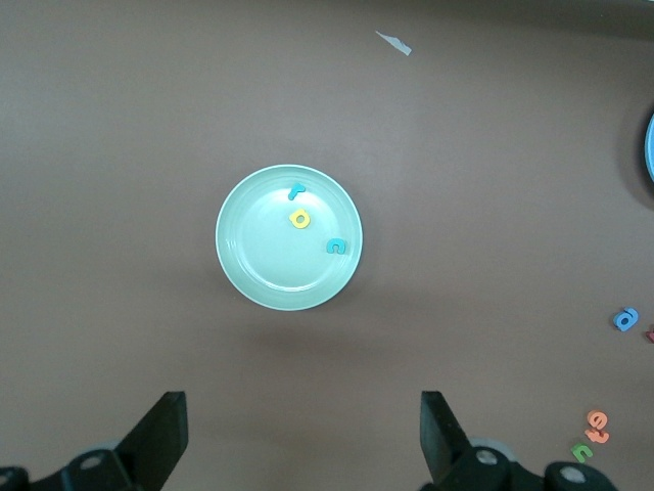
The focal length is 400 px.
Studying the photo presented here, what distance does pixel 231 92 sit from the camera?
540 mm

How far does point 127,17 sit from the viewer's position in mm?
530

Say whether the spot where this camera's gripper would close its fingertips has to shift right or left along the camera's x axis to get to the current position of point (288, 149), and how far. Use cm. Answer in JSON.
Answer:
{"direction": "left", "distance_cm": 4.7}

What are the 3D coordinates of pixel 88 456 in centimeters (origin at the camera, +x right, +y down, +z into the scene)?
(-6.4, 5.5, 10.4)

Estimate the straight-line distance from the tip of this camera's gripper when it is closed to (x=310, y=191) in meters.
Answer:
0.410

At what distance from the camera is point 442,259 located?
56.5cm

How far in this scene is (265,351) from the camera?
57.9 centimetres

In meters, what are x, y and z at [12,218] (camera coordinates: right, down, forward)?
(-0.452, -0.045, 0.559)

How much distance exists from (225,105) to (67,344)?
1.366ft

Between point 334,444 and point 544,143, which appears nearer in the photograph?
point 544,143

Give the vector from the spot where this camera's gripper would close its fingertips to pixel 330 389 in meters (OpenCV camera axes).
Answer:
(0.011, 0.144, 0.422)

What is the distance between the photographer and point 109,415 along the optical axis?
59.0 centimetres

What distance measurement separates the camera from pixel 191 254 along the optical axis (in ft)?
1.851

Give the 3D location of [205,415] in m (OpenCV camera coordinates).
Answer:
(-0.186, 0.248, 0.590)

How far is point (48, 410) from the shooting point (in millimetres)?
589

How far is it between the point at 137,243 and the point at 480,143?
50.4 cm

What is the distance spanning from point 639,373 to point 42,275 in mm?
888

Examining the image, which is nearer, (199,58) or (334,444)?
(199,58)

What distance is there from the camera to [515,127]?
0.546m

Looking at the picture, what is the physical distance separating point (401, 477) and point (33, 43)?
2.663 feet

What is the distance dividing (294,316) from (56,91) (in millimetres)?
453

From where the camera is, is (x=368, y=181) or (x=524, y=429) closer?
(x=368, y=181)

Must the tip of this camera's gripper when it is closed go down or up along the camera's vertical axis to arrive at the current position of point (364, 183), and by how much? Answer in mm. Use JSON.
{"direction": "up", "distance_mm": 155}

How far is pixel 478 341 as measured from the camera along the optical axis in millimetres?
578

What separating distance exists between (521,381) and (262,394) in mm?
386
